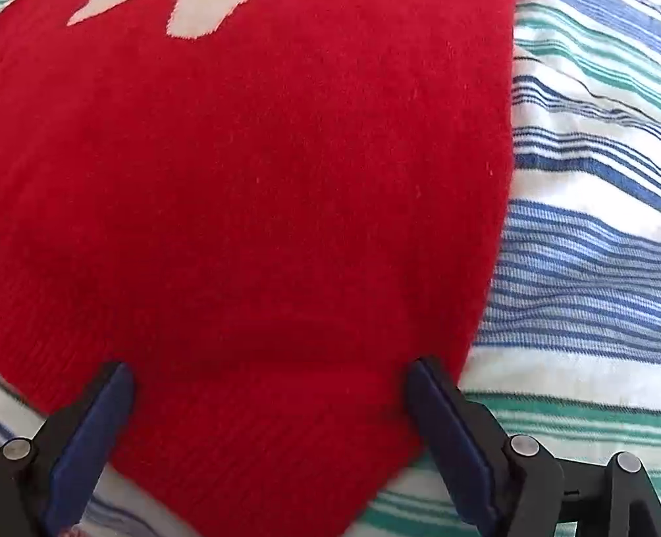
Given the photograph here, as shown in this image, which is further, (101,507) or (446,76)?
(446,76)

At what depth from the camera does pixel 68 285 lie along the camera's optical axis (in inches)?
4.16

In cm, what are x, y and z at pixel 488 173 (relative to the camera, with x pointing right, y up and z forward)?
(5.4, 3.1, 12.7)

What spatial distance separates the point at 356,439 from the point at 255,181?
8.0 centimetres

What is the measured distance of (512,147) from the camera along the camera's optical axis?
0.437 ft

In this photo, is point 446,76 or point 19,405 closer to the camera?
point 19,405

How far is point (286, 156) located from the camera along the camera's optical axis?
12.5cm

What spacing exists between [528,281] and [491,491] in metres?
0.071

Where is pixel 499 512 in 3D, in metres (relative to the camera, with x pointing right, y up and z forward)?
(0.033, -0.044, 0.060)

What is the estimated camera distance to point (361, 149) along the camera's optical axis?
0.416 ft

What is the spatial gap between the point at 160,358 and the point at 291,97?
98mm

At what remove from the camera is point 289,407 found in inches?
3.86

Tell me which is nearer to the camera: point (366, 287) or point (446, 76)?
point (366, 287)

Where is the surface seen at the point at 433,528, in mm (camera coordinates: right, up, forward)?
(29, -65, 86)

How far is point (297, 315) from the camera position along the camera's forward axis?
10.6cm

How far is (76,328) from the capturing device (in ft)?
0.337

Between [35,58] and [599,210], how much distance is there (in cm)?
26.8

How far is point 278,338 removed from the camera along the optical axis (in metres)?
0.104

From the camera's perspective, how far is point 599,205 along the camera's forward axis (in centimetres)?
12.6

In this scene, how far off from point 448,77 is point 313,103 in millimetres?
56

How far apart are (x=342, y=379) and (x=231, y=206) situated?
0.194 feet
